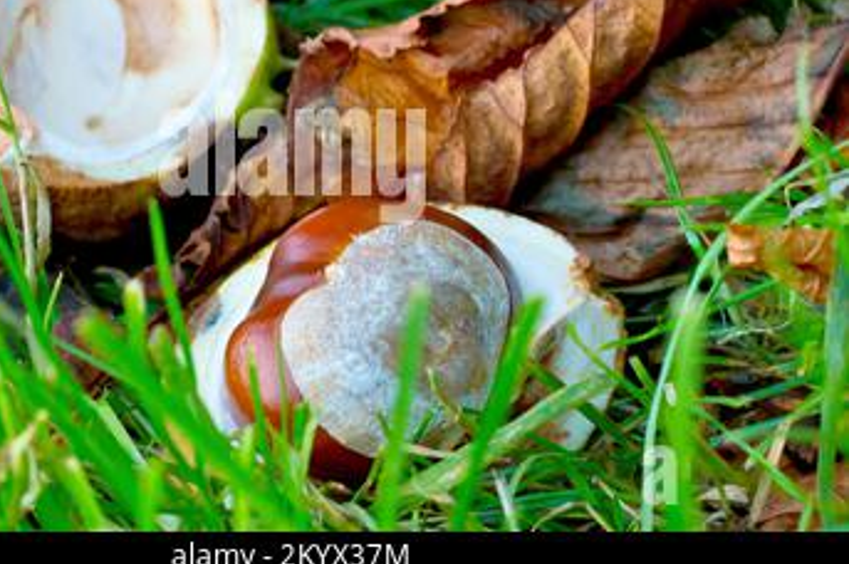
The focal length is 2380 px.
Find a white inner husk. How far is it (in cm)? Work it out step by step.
Position in the image: (535, 275)
Endpoints: (194, 354), (615, 310)
Span in the image = sqrt((615 - 194)^2 + (354 - 310)^2) = 423 px
True span: about 5.2 cm
Depth = focal length * true span / span in the image = 2380 * 5.2 / 423 = 29.3 cm
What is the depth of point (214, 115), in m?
0.326
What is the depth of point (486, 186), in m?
0.312
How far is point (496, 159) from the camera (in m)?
0.311
